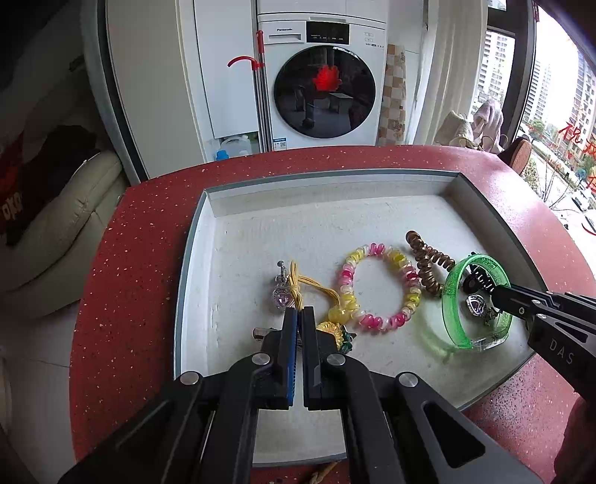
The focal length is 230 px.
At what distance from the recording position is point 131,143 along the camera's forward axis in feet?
2.02

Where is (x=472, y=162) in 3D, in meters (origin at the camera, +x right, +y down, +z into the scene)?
(0.322, -0.174, 0.316)

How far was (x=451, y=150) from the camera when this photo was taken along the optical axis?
0.34m

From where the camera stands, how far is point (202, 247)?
0.573ft

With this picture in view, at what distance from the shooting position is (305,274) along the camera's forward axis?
175 millimetres

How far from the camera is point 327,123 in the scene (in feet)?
3.32

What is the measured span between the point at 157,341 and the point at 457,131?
3.157 ft

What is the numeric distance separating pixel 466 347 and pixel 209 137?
112.4 cm

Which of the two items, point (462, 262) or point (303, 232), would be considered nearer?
point (462, 262)

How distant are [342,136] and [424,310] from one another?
1148 millimetres

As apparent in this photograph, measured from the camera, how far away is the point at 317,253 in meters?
0.19

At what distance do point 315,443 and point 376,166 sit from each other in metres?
0.31

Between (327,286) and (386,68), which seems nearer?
(327,286)

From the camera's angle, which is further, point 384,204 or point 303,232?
point 384,204

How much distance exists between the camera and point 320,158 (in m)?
0.30

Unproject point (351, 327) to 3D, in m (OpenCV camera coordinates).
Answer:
(0.034, 0.048, 0.145)

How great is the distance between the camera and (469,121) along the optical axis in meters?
0.57
